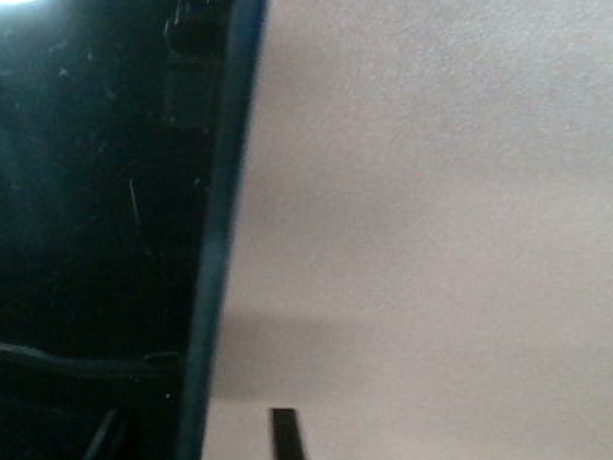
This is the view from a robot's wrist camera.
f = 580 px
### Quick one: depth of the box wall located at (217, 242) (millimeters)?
The depth is 74 millimeters.

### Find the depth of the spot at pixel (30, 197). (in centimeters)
The depth is 17.2 centimeters.

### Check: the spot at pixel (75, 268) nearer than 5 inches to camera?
no

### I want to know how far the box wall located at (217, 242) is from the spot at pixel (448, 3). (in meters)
0.116 meters

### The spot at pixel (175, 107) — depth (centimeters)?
I'd say 16.3 centimeters.

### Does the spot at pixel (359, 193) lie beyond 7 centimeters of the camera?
yes

